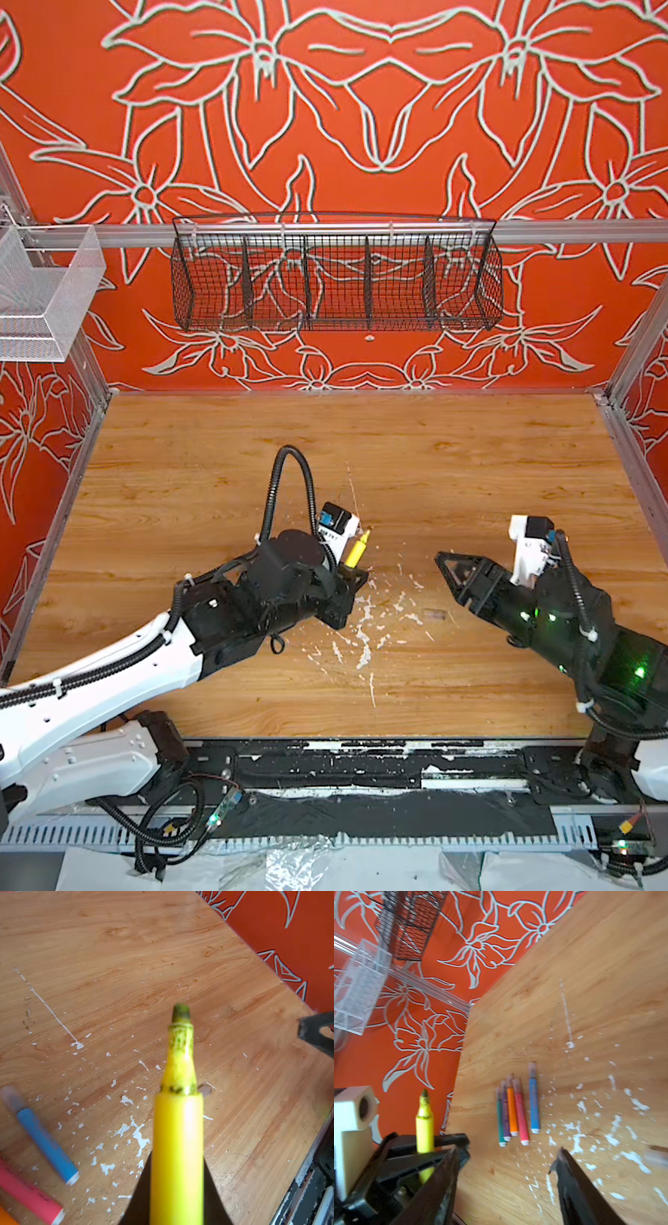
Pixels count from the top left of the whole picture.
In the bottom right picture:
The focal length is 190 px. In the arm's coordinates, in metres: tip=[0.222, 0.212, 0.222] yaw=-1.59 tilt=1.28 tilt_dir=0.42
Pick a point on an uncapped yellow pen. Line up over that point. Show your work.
Uncapped yellow pen: pixel (424, 1128)
Going straight down, the gripper lands at: (666, 1170)
Offset right in the image ≈ -0.110 m
Offset up in the image ≈ 0.032 m
Image right, in the arm's axes = (cos(yaw), sin(yaw)) = (cos(-1.59), sin(-1.59)) = (-0.019, -1.000)
Image up, in the arm's axes = (-sin(yaw), cos(yaw)) = (1.000, -0.019)
Move = offset right × image right + offset up × image up = -0.110 × (-0.019, -1.000) + 0.032 × (1.000, -0.019) = (0.034, 0.109) m
Target = tip + move = (0.222, 0.212) + (0.034, 0.109) = (0.256, 0.321) m
Length of the move = √(0.034² + 0.109²) = 0.114 m
Lined up before the move (within 0.02 m)? 0.114 ≥ 0.02, so no
